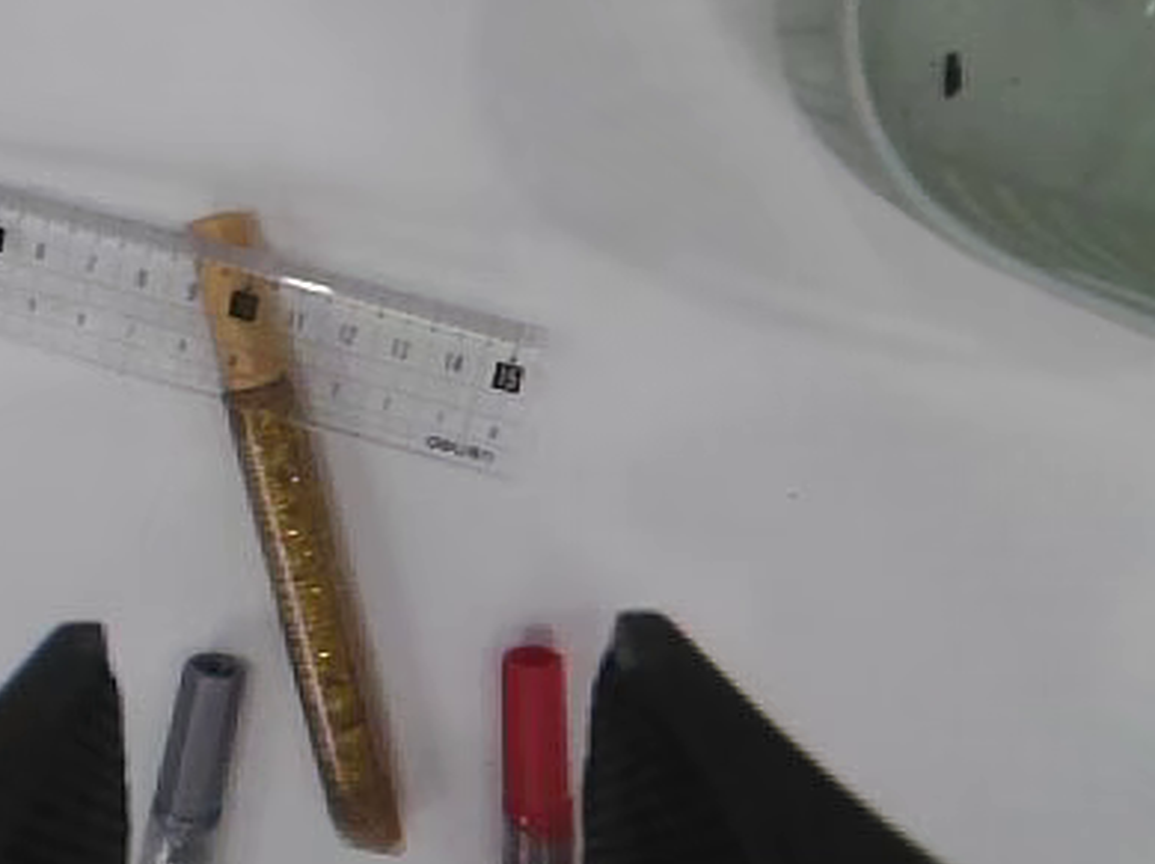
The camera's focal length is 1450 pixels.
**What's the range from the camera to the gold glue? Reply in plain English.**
In this image, the depth of the gold glue is roughly 27.5 cm.

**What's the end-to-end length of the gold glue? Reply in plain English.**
Judging from the image, the gold glue is about 12.6 cm long.

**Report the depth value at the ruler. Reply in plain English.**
The z-distance from the camera to the ruler is 27.8 cm.

